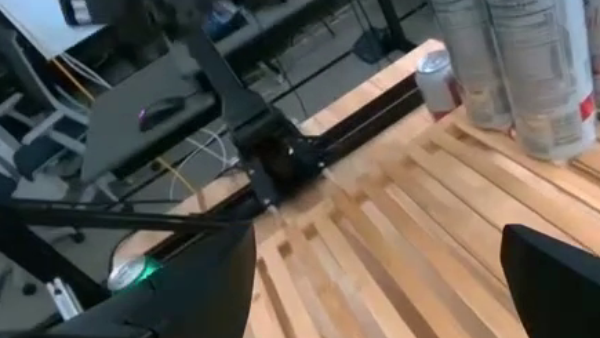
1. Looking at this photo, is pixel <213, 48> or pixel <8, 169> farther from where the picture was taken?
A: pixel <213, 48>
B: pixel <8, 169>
B
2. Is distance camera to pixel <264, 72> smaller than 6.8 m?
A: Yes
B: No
A
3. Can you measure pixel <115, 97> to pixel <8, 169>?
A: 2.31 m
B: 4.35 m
A
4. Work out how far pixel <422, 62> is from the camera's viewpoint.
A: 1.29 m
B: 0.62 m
B
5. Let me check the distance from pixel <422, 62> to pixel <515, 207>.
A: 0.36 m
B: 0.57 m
A
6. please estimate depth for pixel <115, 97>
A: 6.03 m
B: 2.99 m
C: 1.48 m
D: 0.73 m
C
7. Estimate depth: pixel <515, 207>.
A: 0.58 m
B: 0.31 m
B
